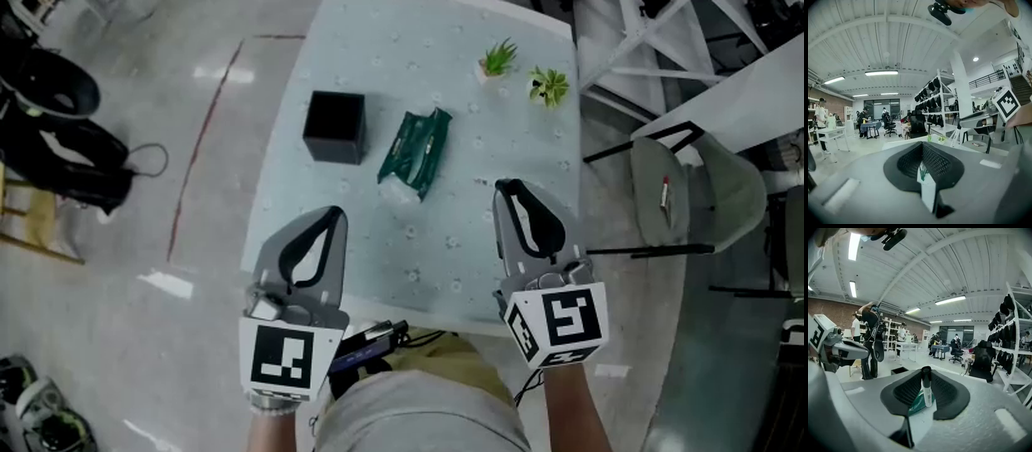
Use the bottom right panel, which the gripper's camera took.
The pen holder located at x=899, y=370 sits 0.4 meters from the camera.
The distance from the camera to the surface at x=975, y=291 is 1.5 meters.
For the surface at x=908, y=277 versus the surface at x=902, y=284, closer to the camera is the surface at x=908, y=277.
